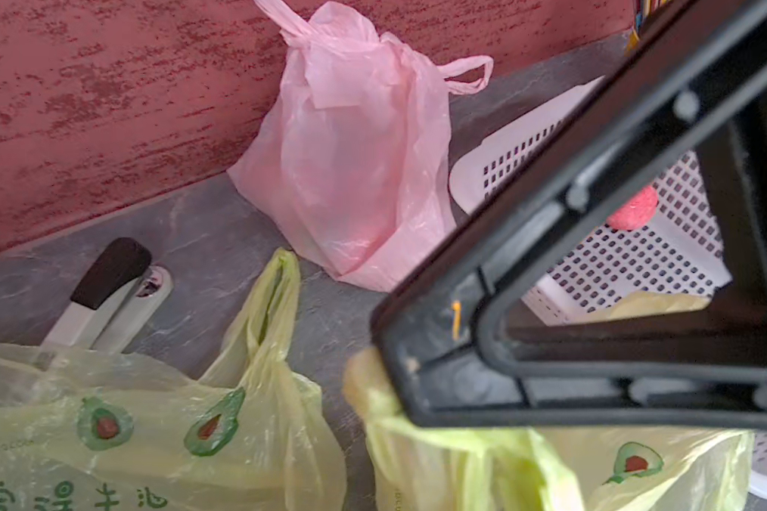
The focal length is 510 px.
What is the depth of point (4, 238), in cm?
50.4
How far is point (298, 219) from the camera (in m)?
0.456
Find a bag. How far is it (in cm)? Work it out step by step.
Location: (342, 168)
Edge pixels: (259, 208), (346, 6)
Span in the image = sqrt((346 - 259)**2 + (208 - 6)**2) = 220 px
Real span ~ 19.5 cm
Depth = focal length * real span / span in the image = 510 * 19.5 / 220 = 45.2 cm
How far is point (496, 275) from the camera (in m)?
0.066
